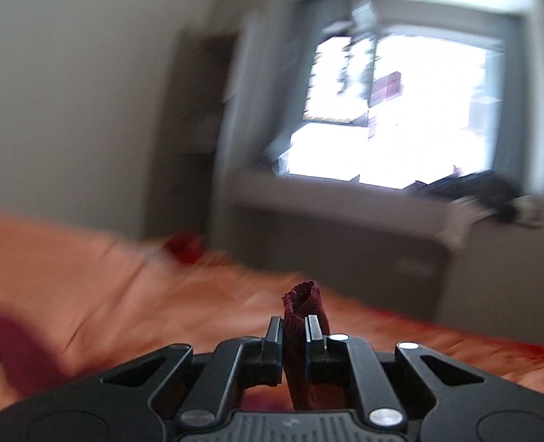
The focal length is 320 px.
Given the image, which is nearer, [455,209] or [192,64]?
[455,209]

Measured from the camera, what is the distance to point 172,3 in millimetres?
1824

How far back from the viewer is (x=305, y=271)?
2350mm

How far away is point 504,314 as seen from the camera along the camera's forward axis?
128.6 centimetres

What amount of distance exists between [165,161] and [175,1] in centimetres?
121.1

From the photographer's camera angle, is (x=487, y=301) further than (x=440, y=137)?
No

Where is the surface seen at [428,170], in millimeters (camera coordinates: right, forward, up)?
(1118, 2108, 382)

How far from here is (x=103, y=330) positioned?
0.53 m

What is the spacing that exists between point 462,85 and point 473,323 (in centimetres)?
175.6

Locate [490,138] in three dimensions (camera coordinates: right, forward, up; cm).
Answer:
(145.4, 175.5, 59.6)

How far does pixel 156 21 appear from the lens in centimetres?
177.7

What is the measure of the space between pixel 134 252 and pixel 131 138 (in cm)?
114.3

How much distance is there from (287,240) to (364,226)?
23.45 inches

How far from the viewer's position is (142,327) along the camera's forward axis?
54.0cm

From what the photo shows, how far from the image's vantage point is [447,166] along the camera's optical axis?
2.03 metres

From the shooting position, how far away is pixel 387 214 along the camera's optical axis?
1604 millimetres

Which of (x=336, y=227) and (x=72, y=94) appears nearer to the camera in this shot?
(x=72, y=94)
